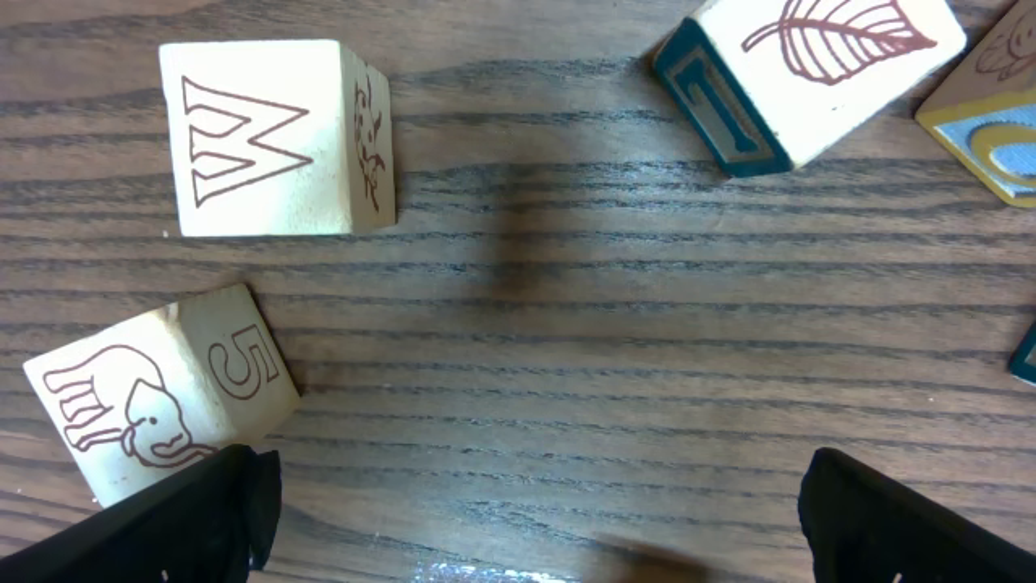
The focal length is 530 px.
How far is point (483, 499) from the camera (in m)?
0.126
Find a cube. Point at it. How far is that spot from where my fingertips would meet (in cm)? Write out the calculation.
Where the fingertips would meet: pixel (515, 479), depth ≈ 9.5 cm
Cube: pixel (279, 102), depth ≈ 8.2 cm
Forward = object depth - fingertip depth = 8.2 - 9.5 = -1.3 cm
Right of the fingertips ≈ -3.7 cm
Down from the fingertips ≈ -6.4 cm
Straight-line distance = √(forward² + right² + down²) = √((-1.3)² + (-3.7)² + (-6.4)²) = 7.5 cm
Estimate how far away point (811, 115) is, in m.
0.079
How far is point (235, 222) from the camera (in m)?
0.086
